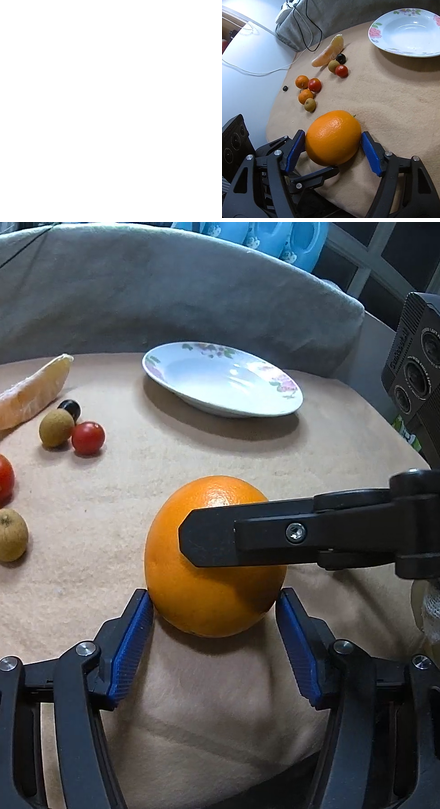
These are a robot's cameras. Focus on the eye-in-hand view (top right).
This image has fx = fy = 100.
Operator: What is the distance between the camera and the small black knob at (x=285, y=88)? (in millimetres)
Robot: 383
Operator: What is the distance between the camera and the spot at (x=245, y=109)? (in millimetres)
Robot: 339
Operator: What is the distance between the camera and the spot at (x=286, y=34)? (in millimetres)
Robot: 354
Operator: What is the distance between the camera and the spot at (x=251, y=53)? (in millimetres)
Robot: 321
